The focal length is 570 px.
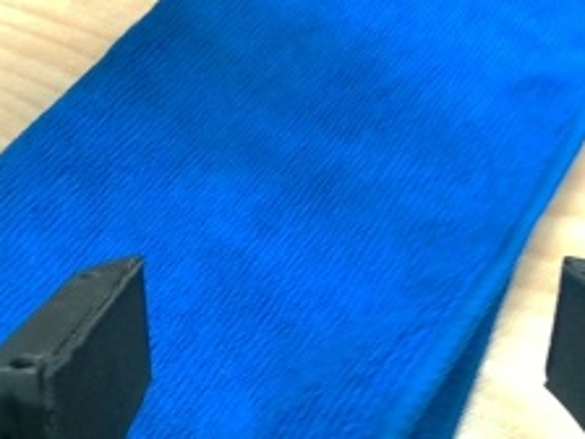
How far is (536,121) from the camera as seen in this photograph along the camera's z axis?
6.34 inches

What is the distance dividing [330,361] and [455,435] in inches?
1.24

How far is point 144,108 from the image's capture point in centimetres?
17.9

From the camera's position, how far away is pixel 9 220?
159 mm

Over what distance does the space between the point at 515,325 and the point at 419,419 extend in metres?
0.033

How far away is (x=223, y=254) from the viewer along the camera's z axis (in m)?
0.150

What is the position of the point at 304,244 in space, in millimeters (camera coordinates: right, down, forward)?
(3, 7, 148)

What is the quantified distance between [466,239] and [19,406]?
0.362 feet

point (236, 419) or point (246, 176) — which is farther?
point (246, 176)

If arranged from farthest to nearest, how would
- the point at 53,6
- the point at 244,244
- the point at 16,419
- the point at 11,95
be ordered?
1. the point at 53,6
2. the point at 11,95
3. the point at 244,244
4. the point at 16,419

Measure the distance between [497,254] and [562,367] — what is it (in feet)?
0.170

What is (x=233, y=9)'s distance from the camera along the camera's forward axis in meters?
0.203

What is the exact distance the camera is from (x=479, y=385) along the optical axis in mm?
126

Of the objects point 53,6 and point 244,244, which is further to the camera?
point 53,6

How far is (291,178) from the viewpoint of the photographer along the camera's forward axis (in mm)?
162

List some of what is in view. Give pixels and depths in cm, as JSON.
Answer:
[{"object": "towel", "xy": [309, 202], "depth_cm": 15.6}]

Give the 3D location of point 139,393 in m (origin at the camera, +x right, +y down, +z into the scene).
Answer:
(-0.025, 0.028, 0.090)

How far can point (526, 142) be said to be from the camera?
0.157 m
